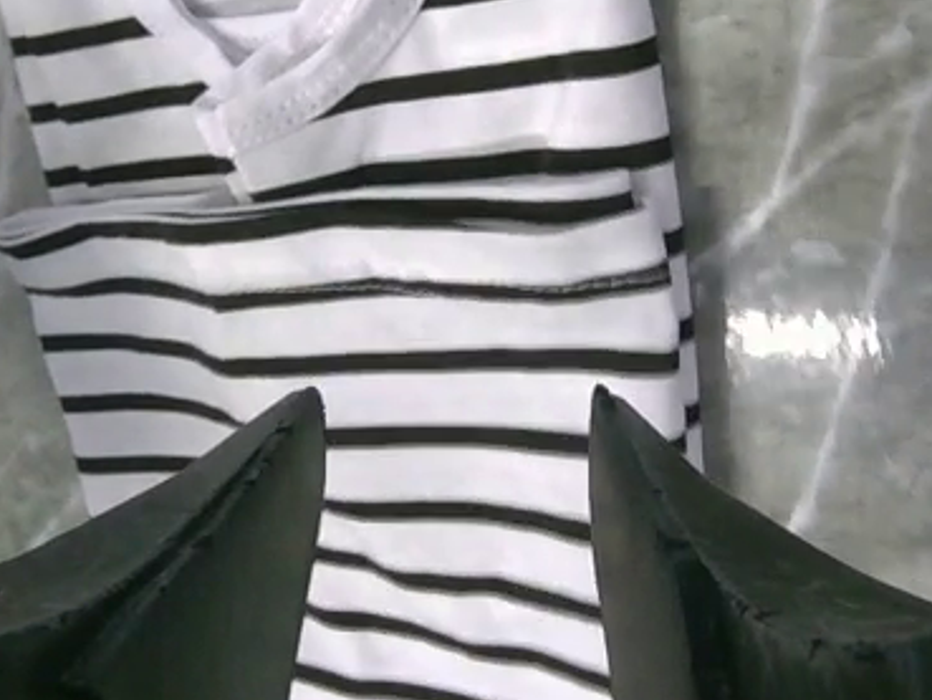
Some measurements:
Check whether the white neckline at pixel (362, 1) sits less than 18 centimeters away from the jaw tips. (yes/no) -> yes
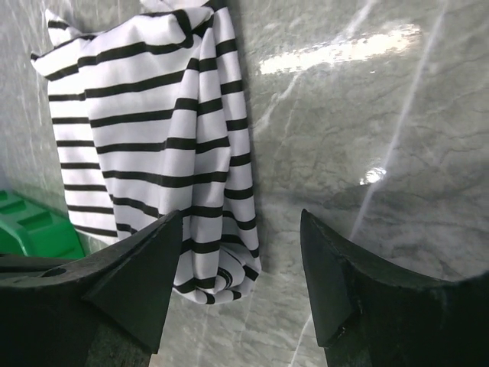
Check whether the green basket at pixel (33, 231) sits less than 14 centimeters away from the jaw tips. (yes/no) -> no
